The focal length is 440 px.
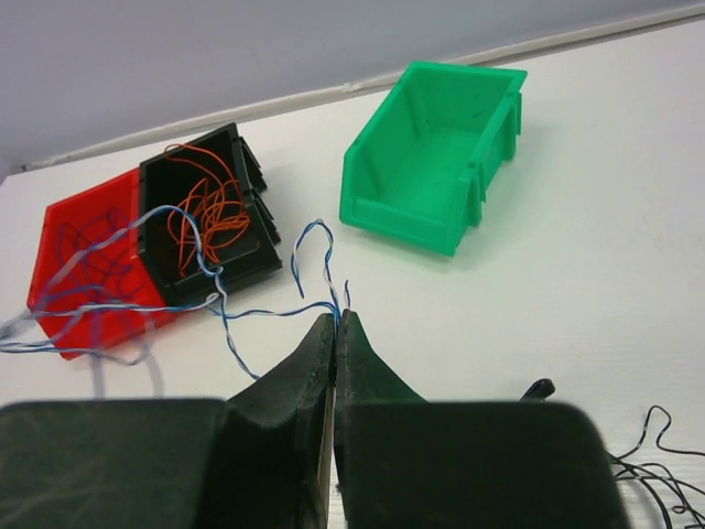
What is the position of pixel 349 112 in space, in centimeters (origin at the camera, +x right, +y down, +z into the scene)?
(-0.6, -19.8, 55.8)

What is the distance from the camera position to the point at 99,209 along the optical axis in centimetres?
50.4

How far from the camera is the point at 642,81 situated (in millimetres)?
448

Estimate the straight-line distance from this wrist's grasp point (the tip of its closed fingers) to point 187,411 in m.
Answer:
0.116

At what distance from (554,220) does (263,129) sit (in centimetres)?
39.6

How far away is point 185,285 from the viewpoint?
419 millimetres

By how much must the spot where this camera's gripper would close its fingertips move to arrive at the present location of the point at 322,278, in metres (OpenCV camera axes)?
(-0.027, -0.009, 0.279)

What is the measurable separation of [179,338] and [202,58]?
1.273 ft

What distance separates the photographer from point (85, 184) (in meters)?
0.651

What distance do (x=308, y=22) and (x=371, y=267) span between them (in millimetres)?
338

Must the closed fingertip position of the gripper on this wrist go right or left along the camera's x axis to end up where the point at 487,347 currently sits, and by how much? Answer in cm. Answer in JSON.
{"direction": "right", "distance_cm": 11.1}

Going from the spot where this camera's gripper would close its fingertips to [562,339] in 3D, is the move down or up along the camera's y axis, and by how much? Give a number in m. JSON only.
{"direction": "down", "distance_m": 0.036}

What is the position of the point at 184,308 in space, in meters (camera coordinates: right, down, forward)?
(-0.167, 0.040, 0.425)

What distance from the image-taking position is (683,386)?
0.958ft

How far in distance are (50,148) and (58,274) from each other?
1.349ft

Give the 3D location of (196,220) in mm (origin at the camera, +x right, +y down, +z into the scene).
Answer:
(-183, -54, 504)

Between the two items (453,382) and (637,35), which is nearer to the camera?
(453,382)

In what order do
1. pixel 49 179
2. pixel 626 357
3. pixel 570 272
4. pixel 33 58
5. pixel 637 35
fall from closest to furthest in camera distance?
pixel 626 357
pixel 570 272
pixel 637 35
pixel 33 58
pixel 49 179

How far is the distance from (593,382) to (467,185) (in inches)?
6.77

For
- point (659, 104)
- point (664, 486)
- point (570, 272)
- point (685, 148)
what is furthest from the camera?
point (659, 104)

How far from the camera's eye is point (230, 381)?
393 millimetres

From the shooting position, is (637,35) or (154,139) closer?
(637,35)

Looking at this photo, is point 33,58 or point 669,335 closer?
point 669,335

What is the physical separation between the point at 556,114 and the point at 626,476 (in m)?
0.350

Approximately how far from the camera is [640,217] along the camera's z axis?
36.7 centimetres

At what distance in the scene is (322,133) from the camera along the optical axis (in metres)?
0.552

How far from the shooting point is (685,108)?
1.358 ft
